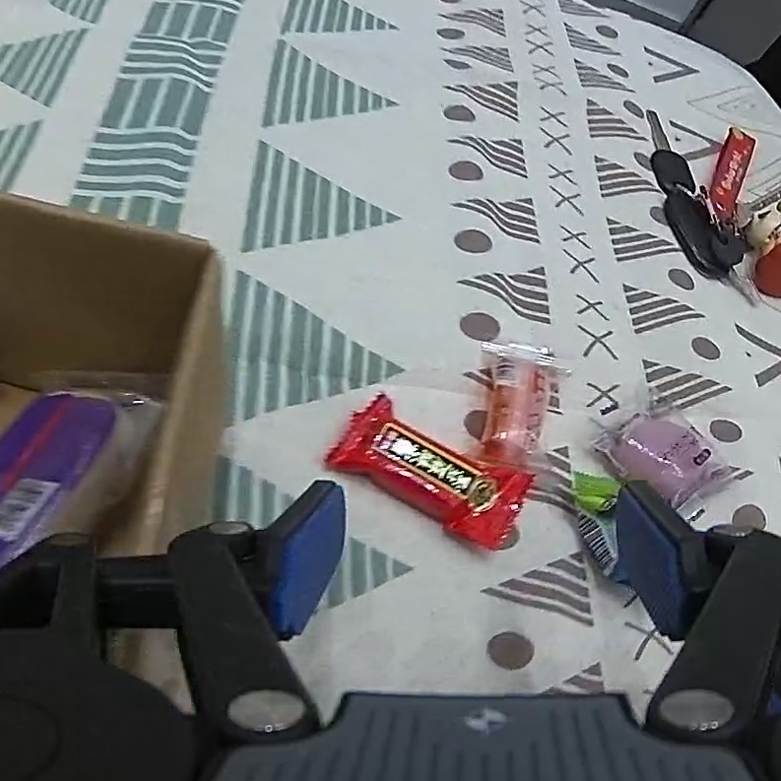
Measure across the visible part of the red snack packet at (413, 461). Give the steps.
True size ~ 6.8 cm
Opposite edges: (347, 426), (516, 515)
Size in the image = sqrt((516 - 347)**2 + (515 - 426)**2) = 191 px
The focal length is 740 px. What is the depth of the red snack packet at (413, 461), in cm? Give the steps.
Depth = focal length * true size / size in the image = 740 * 6.8 / 191 = 26.3 cm
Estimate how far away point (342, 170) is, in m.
0.339
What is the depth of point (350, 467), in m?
0.251
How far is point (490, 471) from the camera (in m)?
0.261
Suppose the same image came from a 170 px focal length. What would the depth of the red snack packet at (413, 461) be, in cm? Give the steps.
Depth = focal length * true size / size in the image = 170 * 6.8 / 191 = 6.1 cm
